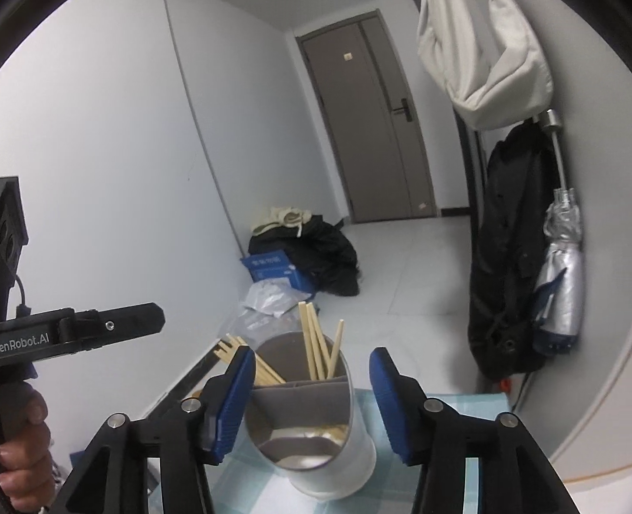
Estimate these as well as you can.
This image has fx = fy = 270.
Depth reading at the spot at pixel (437, 301)? Roughly is fine. Answer: 1.2 m
Need depth of the spot at pixel (235, 299) from the camera. Roughly is fine. Answer: 1.4 m
Am I right that the spot at pixel (391, 212) is closer to the camera than the spot at pixel (347, 326), or not? Answer: No
Give the depth of the spot at pixel (215, 238) relative to the camera. Roughly is fine. Answer: 1.3 m
Quick one: depth of the spot at pixel (439, 168)? Roughly is fine. Answer: 2.1 m
Can you estimate how far the spot at pixel (439, 168) is from the spot at pixel (215, 238)? Roughly is fine. Answer: 1.9 m
Would you say the spot at pixel (225, 417) lies more than 0.1 m from where the camera is? Answer: No
